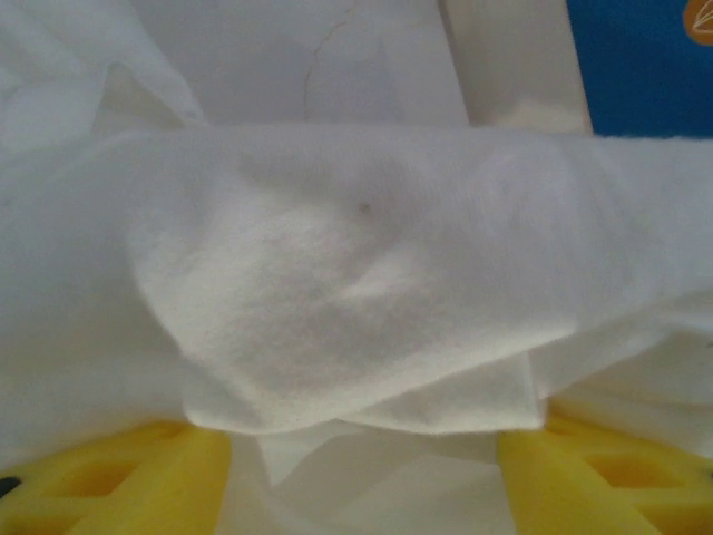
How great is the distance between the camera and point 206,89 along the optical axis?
10.06 inches

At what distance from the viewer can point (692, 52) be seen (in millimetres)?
466

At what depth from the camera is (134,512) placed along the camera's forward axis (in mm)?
58

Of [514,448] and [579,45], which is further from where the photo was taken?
[579,45]

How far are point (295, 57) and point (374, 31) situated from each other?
0.126 meters

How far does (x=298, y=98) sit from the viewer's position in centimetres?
31.5

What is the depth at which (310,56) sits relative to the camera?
332mm

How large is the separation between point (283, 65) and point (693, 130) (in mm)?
464

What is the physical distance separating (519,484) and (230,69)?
272mm

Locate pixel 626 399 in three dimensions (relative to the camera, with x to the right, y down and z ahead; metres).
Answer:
(0.047, 0.023, 0.076)

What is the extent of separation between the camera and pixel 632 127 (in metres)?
0.516

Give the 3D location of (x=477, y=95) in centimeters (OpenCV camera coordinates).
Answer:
(16.6, -23.7, 60.2)

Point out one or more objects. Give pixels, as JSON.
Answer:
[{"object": "t-shirt", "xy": [357, 280]}]

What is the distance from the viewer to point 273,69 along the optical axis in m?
0.299

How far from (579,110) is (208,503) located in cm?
59.8

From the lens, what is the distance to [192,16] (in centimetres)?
25.4

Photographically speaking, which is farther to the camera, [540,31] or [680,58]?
[540,31]

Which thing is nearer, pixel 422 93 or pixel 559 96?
pixel 422 93
